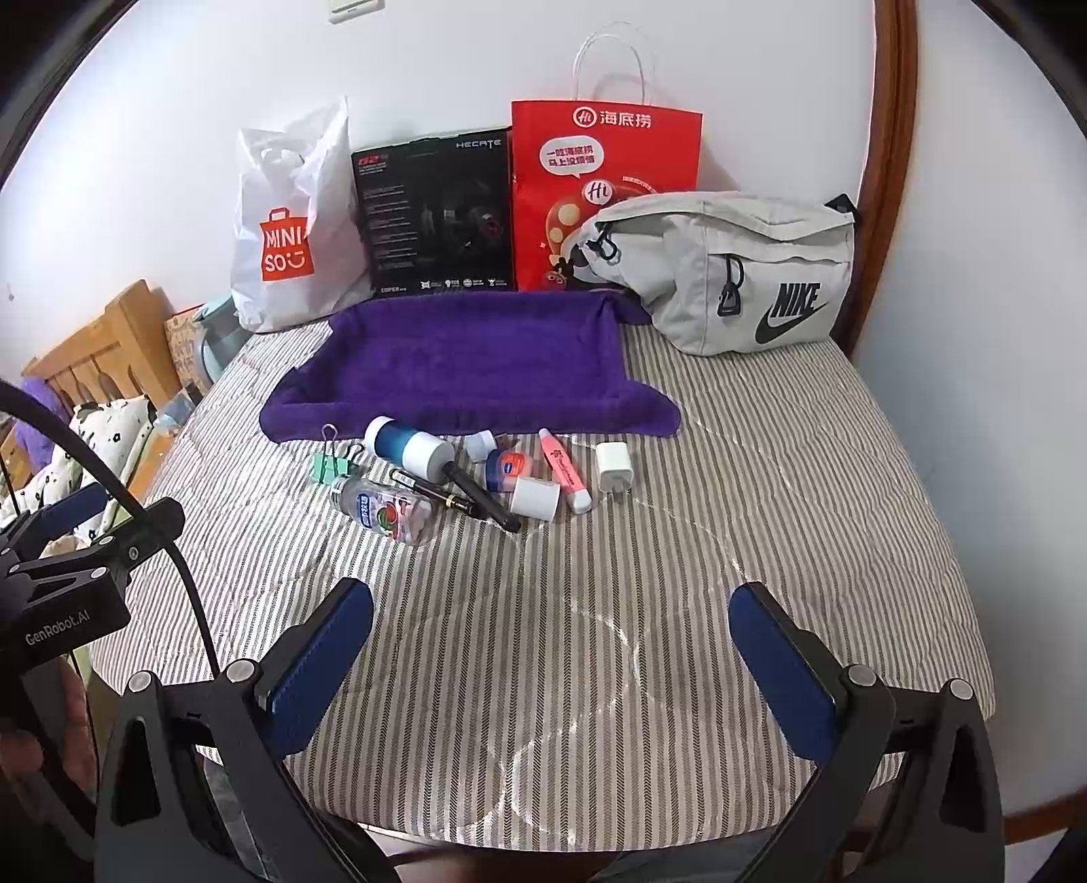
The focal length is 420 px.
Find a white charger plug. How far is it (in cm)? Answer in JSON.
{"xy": [612, 466], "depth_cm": 31.1}
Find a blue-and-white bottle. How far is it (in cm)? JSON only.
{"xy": [409, 443], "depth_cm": 31.8}
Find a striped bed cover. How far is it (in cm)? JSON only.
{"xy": [544, 644], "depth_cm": 24.5}
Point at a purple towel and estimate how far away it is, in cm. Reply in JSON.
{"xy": [463, 367], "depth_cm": 42.8}
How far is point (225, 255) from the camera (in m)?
0.55
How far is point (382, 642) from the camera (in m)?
0.24
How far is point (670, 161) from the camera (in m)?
0.39
